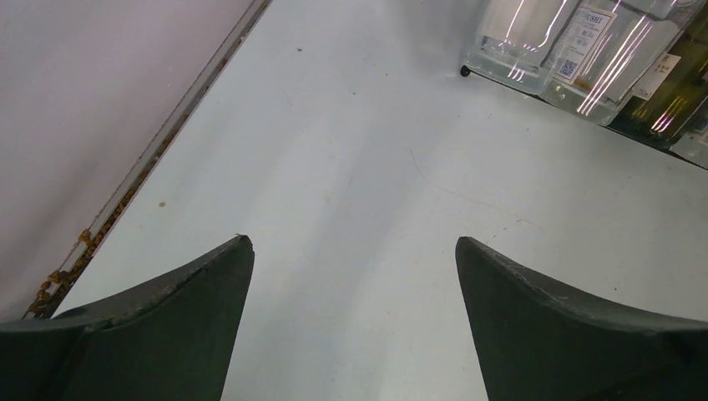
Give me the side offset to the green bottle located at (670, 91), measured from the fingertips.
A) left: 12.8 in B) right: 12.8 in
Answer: B
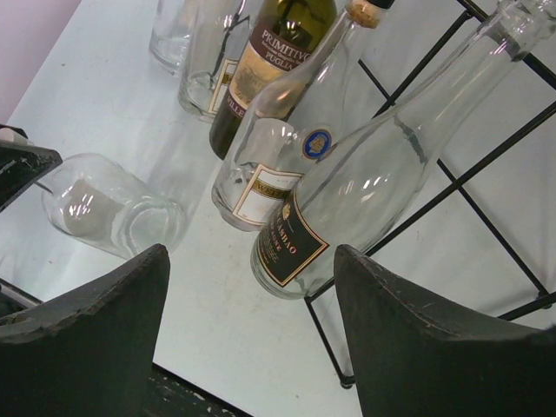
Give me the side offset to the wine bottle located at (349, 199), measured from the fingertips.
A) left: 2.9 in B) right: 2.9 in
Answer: B
